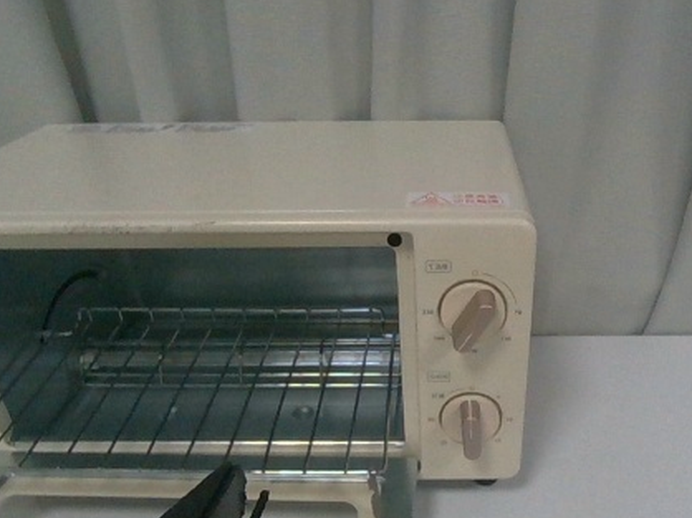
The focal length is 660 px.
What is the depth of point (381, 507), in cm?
38.8
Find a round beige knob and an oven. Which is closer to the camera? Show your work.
Round beige knob: at (470, 306), depth ≈ 34.9 cm
Oven: at (146, 303), depth ≈ 53.7 cm
Compare the depths: 34.9 < 53.7
Closer to the camera: round beige knob
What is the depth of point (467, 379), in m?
0.377
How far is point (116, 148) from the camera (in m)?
0.450
